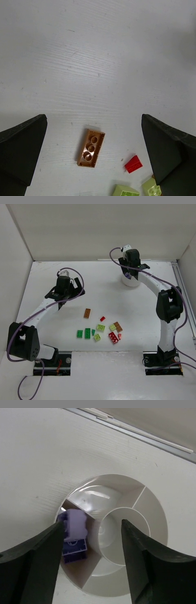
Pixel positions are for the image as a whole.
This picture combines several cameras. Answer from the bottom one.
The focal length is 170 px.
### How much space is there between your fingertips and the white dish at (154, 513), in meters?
around 0.115 m

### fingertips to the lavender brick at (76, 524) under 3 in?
yes

